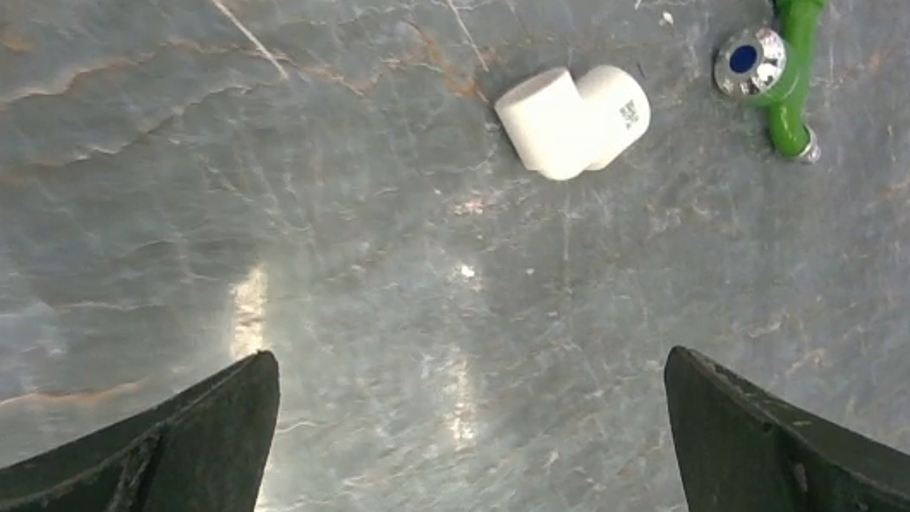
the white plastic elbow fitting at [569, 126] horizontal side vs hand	right
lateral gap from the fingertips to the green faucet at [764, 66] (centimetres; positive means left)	-15
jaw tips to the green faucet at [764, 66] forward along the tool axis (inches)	9
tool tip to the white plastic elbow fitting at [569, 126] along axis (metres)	0.14
